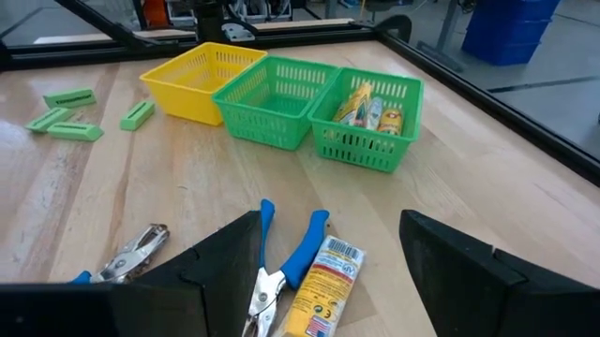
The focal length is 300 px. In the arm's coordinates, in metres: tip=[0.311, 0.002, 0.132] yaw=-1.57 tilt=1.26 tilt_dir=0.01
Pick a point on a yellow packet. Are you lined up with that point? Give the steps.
Yellow packet: at (323, 291)
Where the gripper would land if it went straight down: below the image
Gap right in the image ≈ 0.002 m
Gap up in the image ≈ 0.039 m
Image right, in the arm's axes = (cos(yaw), sin(yaw)) = (cos(-1.57), sin(-1.57)) = (0.001, -1.000)
Image up, in the arm's axes = (-sin(yaw), cos(yaw)) = (1.000, 0.001)
Move = gap right × image right + gap up × image up = 0.002 × (0.001, -1.000) + 0.039 × (1.000, 0.001) = (0.039, -0.002) m
New position = tip + move = (0.311, 0.002) + (0.039, -0.002) = (0.350, 0.000) m
Distance to move = √(0.039² + (-0.002)²) = 0.039 m
Lined up (within 0.02 m)? 0.039 ≥ 0.02, so no
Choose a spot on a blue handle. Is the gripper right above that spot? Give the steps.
Blue handle: at (294, 268)
Where the gripper would land if it went straight down: below the image
Gap right in the image ≈ -0.019 m
Gap up in the image ≈ 0.059 m
Image right, in the arm's axes = (cos(yaw), sin(yaw)) = (cos(-1.57), sin(-1.57)) = (0.001, -1.000)
Image up, in the arm's axes = (-sin(yaw), cos(yaw)) = (1.000, 0.001)
Move = gap right × image right + gap up × image up = -0.019 × (0.001, -1.000) + 0.059 × (1.000, 0.001) = (0.059, 0.019) m
New position = tip + move = (0.311, 0.002) + (0.059, 0.019) = (0.370, 0.021) m
Distance to move = √(0.059² + 0.019²) = 0.062 m
Lined up (within 0.02 m)? 0.062 ≥ 0.02, so no
